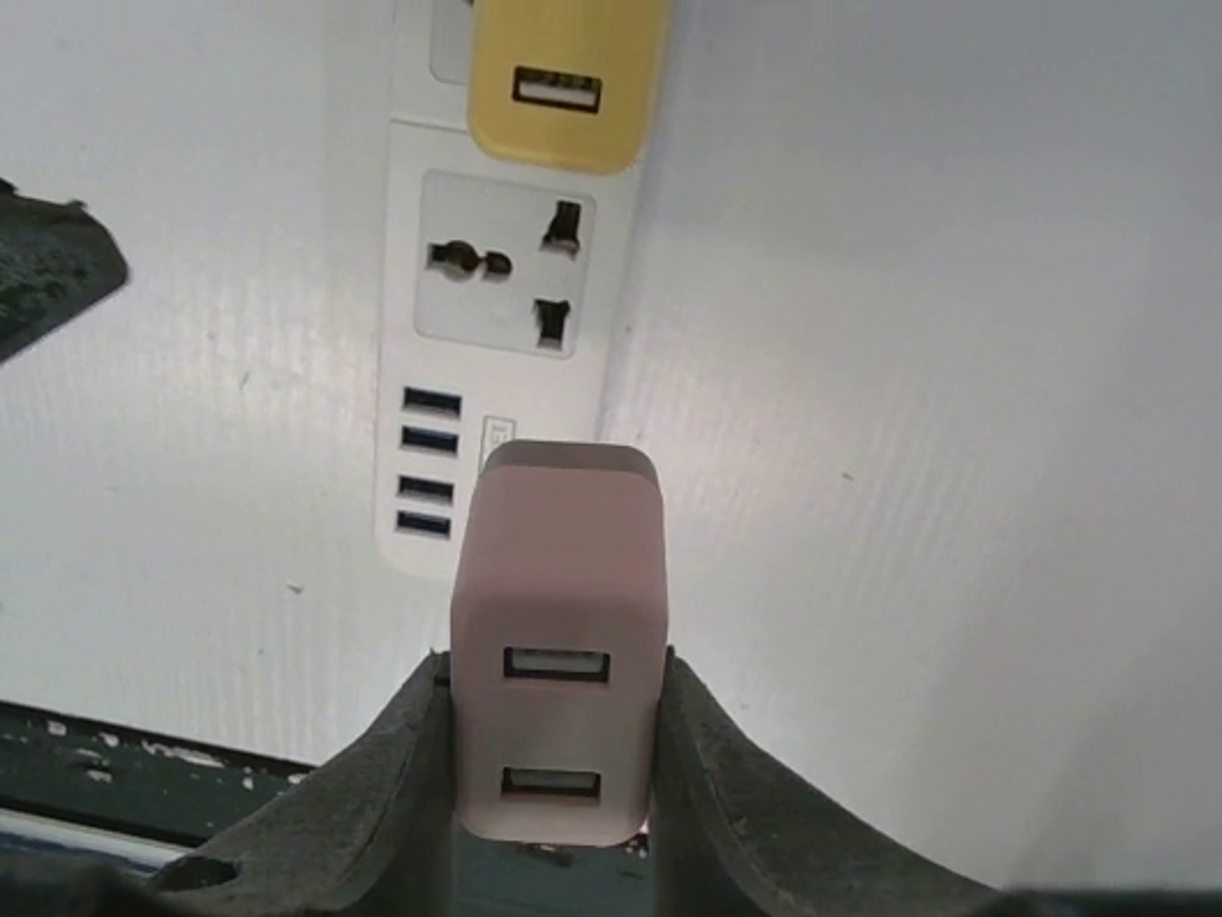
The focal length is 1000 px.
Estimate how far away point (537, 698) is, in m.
0.120
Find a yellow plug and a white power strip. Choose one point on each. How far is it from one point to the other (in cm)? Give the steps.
Yellow plug: pixel (569, 51), depth ≈ 13.6 cm
White power strip: pixel (507, 241), depth ≈ 19.5 cm
Offset in the image plane ≈ 1.4 cm
Depth offset = 19.5 - 13.6 = 5.9 cm
Total distance = sqrt(offset in the image plane^2 + depth offset^2) = sqrt(1.4^2 + 5.9^2) = 6.1 cm
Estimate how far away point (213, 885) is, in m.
0.068
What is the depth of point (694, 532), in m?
0.261
